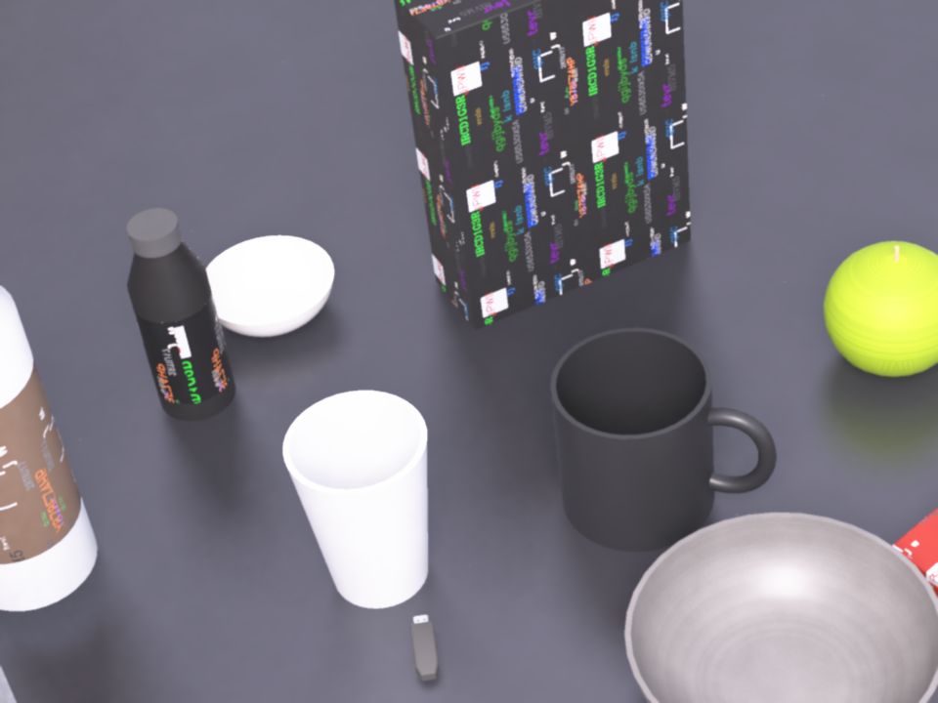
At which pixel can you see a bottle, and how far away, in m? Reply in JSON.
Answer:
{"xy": [178, 319], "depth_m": 1.174}

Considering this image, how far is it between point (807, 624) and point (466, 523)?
0.207m

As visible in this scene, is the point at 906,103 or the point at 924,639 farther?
the point at 906,103

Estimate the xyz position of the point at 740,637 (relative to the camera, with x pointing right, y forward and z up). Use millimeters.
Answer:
(145, 1057, -153)

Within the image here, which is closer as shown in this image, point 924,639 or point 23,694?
point 924,639

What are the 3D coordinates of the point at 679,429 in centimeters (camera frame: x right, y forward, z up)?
(11.3, 105.8, -4.2)

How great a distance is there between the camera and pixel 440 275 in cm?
128.9

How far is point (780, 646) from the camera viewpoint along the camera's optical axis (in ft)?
3.444

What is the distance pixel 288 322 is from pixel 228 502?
0.135 meters

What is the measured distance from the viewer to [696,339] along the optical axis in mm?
1238

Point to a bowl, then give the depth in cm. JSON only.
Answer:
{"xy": [270, 284], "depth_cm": 131.3}

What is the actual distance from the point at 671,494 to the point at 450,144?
24.7 cm

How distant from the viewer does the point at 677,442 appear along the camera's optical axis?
3.488ft

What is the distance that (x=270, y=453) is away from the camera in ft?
3.944

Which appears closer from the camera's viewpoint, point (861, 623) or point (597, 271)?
point (861, 623)

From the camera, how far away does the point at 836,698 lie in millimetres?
1022

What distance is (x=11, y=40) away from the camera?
1.575 metres

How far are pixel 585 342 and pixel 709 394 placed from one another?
0.267 feet

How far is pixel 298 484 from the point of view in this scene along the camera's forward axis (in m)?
1.041
